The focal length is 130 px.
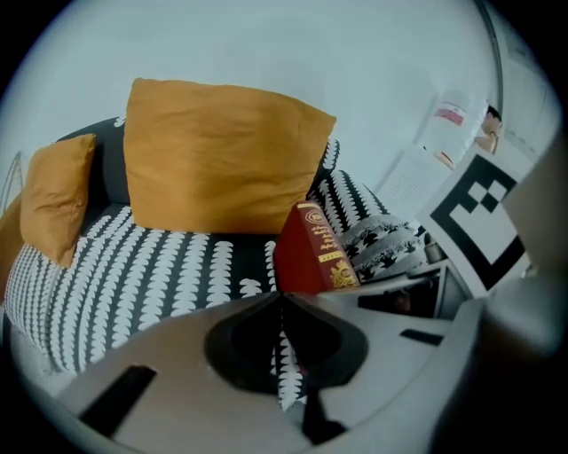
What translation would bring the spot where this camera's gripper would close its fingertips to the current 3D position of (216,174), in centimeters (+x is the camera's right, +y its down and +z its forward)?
(-15.1, -16.5, 14.2)

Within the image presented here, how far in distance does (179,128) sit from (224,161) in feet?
0.389

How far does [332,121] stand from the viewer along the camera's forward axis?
0.302m

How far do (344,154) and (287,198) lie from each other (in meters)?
0.445

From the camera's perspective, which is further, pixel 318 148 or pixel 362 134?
pixel 362 134

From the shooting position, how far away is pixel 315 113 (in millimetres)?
274

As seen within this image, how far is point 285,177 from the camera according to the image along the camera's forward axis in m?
0.305

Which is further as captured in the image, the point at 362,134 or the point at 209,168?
the point at 362,134

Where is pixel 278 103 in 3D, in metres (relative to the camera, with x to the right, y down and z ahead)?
(-0.013, -0.258, 0.219)

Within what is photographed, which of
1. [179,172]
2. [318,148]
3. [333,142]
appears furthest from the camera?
[333,142]

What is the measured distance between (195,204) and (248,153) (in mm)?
164

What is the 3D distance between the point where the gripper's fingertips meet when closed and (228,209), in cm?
24.9

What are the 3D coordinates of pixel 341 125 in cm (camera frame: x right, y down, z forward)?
(23.7, -42.8, 45.6)

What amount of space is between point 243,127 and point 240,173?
0.095 m

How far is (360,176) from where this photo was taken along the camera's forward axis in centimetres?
65.2

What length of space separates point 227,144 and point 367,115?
24.18 inches

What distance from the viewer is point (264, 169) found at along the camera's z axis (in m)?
0.277

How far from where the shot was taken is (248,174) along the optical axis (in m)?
0.270

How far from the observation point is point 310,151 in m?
0.304

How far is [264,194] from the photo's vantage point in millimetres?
305

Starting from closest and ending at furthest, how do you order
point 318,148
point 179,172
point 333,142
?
point 179,172, point 318,148, point 333,142

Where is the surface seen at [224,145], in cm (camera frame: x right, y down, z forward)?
(-12.0, -16.5, 23.3)

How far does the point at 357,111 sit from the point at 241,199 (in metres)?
0.596

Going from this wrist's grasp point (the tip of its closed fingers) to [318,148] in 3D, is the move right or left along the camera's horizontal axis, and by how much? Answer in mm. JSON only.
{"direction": "right", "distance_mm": 80}

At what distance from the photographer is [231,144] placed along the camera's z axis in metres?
0.237
